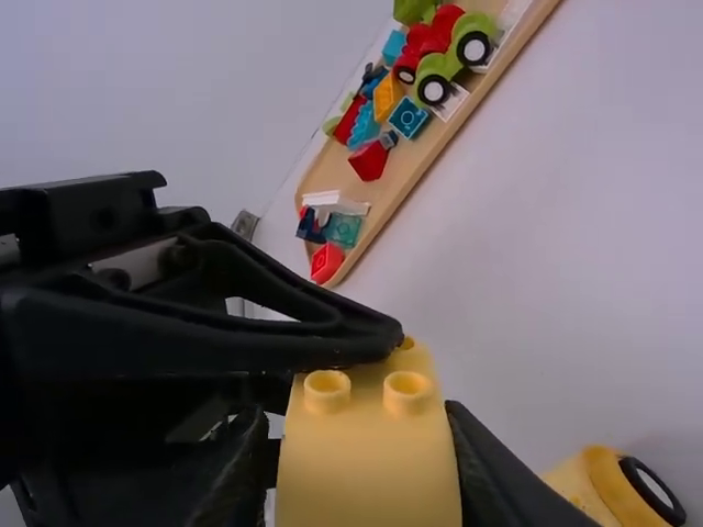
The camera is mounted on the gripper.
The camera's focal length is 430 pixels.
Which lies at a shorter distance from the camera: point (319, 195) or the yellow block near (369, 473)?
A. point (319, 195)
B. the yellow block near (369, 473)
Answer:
B.
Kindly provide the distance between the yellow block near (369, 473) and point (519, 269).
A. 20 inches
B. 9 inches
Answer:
B.
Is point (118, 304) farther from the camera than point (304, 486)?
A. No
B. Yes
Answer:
B.
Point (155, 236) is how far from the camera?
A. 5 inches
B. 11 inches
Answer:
A.
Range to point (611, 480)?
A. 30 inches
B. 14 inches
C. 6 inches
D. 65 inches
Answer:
C.
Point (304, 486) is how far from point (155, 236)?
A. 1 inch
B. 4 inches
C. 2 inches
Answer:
B.
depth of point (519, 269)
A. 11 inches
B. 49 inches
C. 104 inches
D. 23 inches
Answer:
A.
